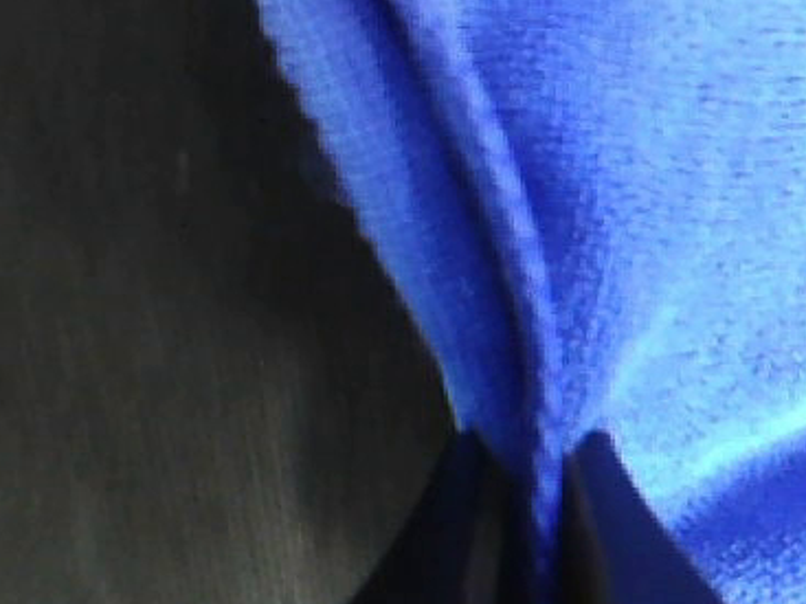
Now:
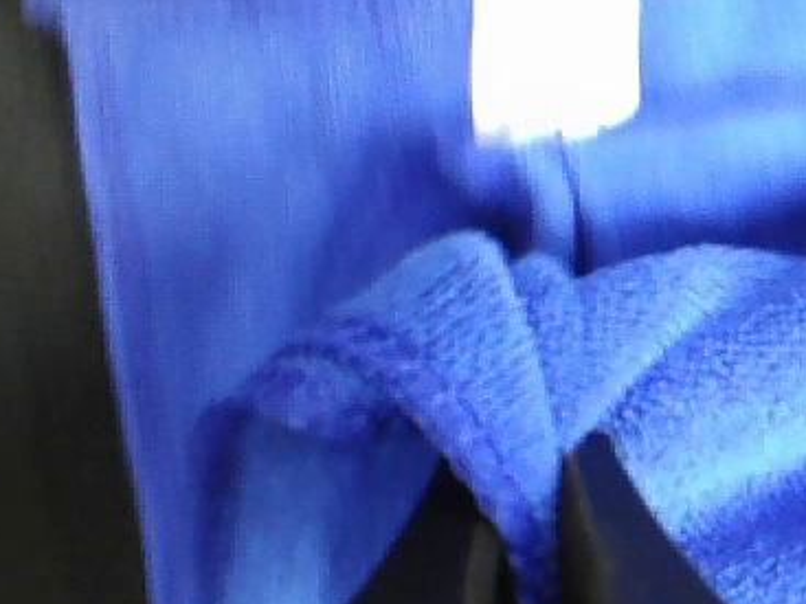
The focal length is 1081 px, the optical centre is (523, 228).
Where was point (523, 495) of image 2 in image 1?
moved
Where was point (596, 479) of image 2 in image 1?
on the gripper
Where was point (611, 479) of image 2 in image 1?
on the gripper
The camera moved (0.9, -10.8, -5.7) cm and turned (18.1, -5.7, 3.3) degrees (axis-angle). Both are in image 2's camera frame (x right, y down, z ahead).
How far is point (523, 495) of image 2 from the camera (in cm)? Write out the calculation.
Same point in image 1: it moved, so can't triangulate
Estimated depth ~ 9.9 cm
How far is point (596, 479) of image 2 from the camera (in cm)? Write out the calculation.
Same point in image 1: it moves with the camera, so can't triangulate
Estimated depth ~ 10.4 cm
